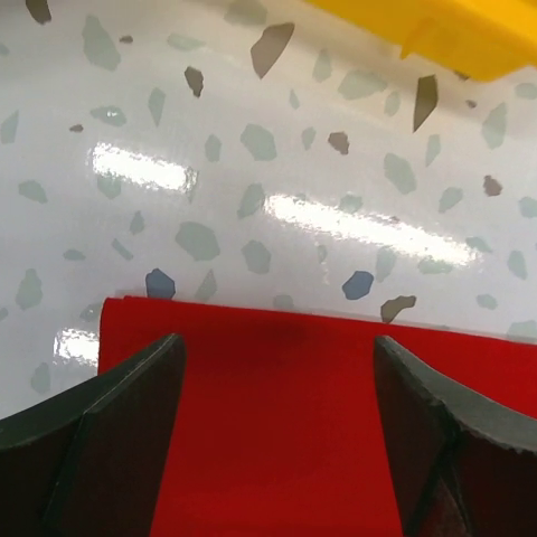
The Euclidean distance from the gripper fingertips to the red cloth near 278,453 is 8.1 centimetres.
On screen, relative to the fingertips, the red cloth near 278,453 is lower.
